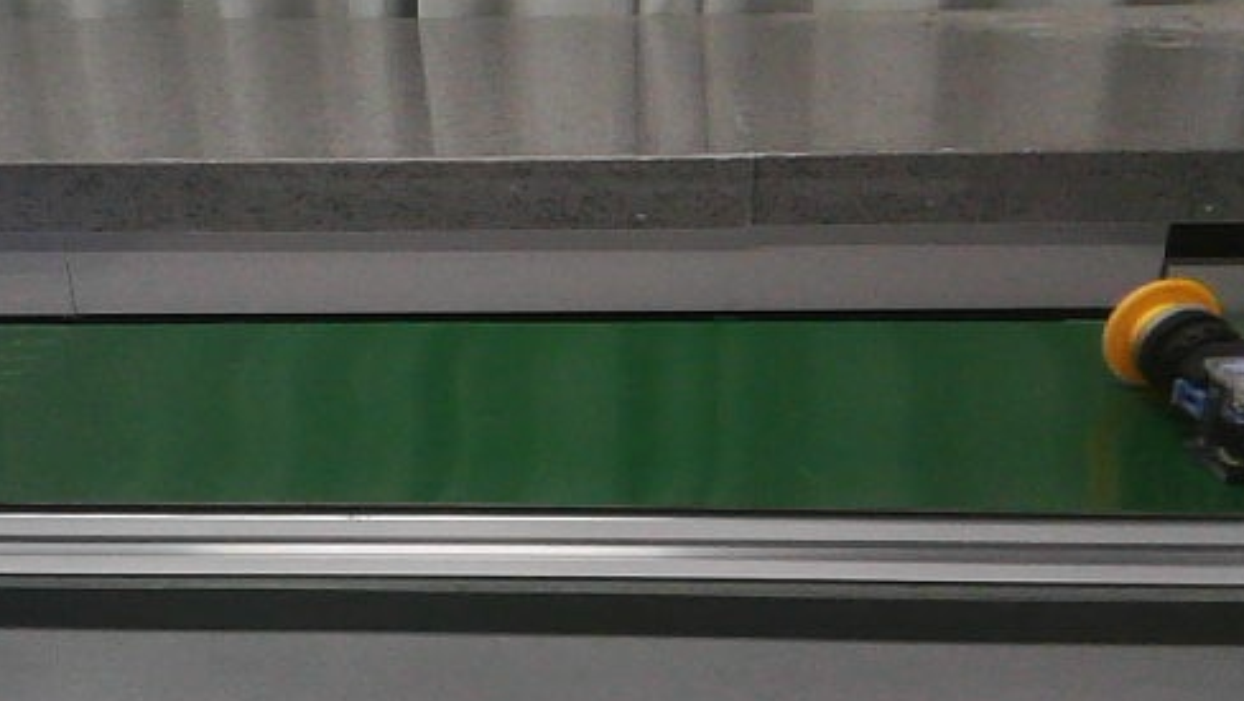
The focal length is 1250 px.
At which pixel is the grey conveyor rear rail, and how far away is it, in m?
(1196, 268), 0.671 m
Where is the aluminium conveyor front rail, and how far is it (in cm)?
(151, 549), 36.9 cm
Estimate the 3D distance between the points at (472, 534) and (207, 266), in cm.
38.6
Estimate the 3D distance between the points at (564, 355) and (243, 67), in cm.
92.8
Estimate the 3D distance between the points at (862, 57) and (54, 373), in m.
1.001
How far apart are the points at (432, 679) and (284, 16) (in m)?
1.039
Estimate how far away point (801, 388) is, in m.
0.426
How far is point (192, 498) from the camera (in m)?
0.362
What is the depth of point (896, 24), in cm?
120.5
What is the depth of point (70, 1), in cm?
129.6
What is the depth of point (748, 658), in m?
0.402
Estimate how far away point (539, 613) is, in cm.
43.0
